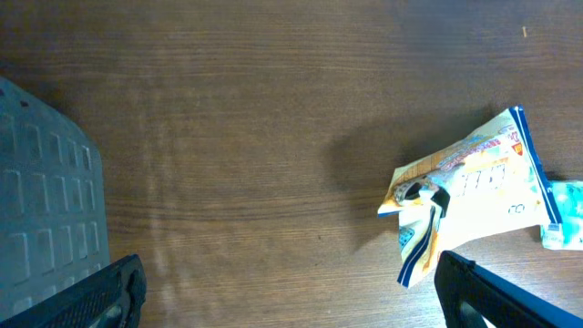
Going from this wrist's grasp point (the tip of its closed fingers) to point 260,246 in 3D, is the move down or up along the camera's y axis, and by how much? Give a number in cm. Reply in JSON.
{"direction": "down", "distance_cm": 5.4}

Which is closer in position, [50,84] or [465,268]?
[465,268]

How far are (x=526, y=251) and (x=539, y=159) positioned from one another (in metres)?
0.111

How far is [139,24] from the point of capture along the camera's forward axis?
332 mm

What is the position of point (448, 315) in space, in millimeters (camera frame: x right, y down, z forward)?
(46, 45, 86)

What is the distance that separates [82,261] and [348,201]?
25.7 centimetres

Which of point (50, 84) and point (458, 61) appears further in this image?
point (458, 61)

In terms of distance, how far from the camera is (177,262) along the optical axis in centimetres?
30.7

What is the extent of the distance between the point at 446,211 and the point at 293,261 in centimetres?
15.9

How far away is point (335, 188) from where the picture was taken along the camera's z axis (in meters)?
0.331

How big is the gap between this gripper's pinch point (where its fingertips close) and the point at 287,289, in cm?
24.0

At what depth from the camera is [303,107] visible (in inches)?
13.31

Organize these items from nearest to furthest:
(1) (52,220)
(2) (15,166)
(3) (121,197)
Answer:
1. (2) (15,166)
2. (1) (52,220)
3. (3) (121,197)

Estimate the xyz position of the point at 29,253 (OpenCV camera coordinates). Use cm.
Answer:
(-16.7, 5.7, 18.6)

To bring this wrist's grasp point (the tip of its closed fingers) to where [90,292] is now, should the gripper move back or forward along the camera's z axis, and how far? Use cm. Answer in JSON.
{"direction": "back", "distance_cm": 2.2}

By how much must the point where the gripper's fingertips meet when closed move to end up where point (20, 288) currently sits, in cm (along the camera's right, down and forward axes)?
(-16.0, 4.0, 7.8)

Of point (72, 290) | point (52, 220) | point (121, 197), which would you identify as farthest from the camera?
point (121, 197)

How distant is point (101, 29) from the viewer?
328 millimetres

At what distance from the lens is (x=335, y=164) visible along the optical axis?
0.334 meters

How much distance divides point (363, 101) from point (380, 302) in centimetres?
22.5

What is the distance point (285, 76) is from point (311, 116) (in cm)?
5.6

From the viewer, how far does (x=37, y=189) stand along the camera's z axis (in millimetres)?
203

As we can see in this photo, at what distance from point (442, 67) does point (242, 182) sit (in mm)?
277

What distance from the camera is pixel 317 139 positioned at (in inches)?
13.20

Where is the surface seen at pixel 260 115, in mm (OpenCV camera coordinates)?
(-36, -56, 333)

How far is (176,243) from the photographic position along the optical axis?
0.309 meters

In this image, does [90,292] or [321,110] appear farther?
[321,110]
